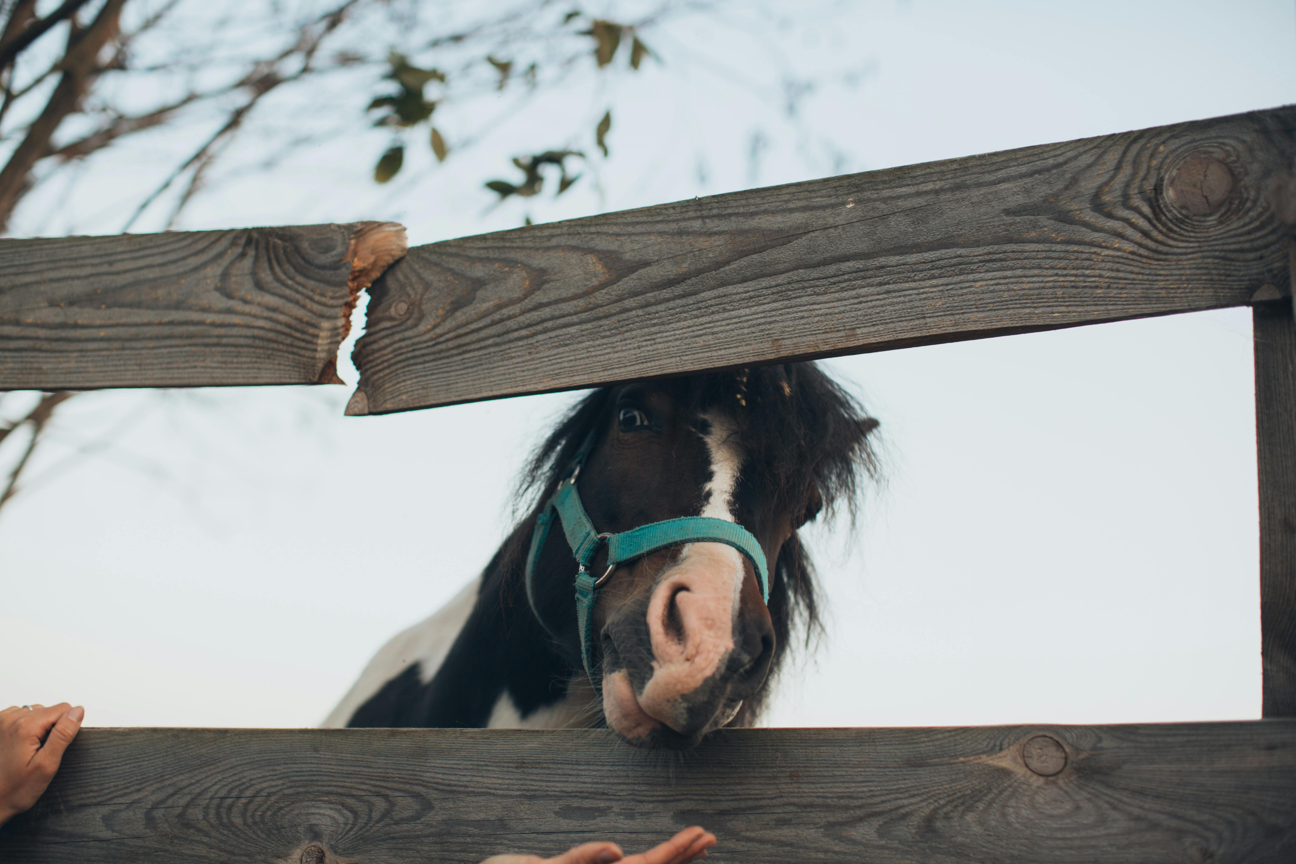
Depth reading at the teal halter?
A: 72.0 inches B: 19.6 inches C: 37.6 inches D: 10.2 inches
C
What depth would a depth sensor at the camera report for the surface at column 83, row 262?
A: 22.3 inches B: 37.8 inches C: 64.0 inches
B
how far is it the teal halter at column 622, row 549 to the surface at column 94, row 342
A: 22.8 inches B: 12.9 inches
A
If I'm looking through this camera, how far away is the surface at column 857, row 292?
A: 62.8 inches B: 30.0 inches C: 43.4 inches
B
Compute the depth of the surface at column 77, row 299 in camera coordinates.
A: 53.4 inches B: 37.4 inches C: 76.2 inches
B
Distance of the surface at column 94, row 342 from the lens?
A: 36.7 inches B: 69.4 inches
A
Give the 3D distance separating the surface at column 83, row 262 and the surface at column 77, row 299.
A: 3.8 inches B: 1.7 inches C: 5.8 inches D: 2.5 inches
B
